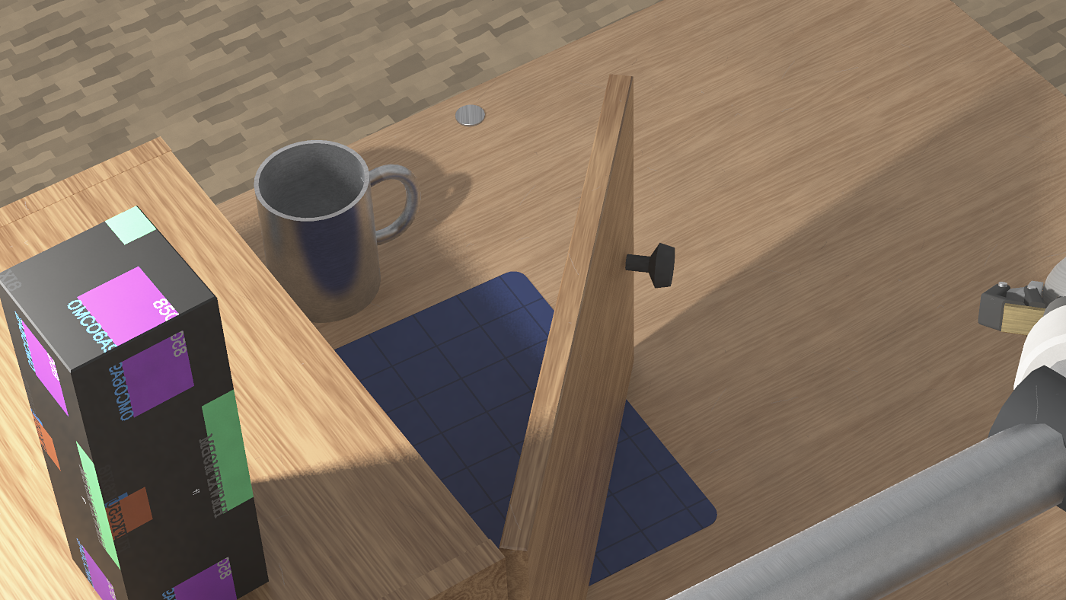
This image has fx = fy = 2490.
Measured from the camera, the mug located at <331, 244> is 1.6 metres away.
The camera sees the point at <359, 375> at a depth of 1.6 metres.
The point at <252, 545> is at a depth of 1.2 metres.
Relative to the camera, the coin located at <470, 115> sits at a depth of 1.8 metres.
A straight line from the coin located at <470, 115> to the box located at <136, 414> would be 0.8 metres long.
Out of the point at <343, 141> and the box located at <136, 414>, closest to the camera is the box located at <136, 414>.
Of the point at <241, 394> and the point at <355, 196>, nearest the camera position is the point at <241, 394>.
